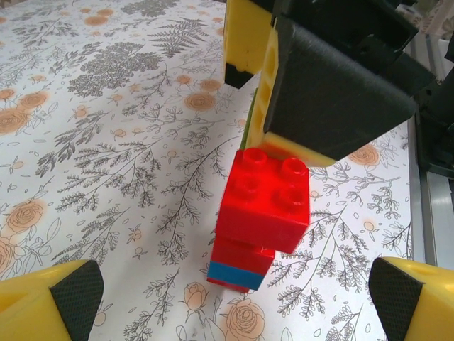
If a horizontal line sweeps up the photo from its bottom edge, which would it touch first, the lego at x=264, y=212 or the blue brick at x=228, y=273?
a: the lego
b: the blue brick
b
If the blue brick at x=228, y=273 is ranked as less distant from the camera than the lego at x=264, y=212, is that ranking wrong or correct?
a: wrong
b: correct
a
If a sensor reports each object's distance from the lens in meters, which reading would be higher, the blue brick at x=228, y=273 or the lego at x=264, y=212?
a: the blue brick
b: the lego
a
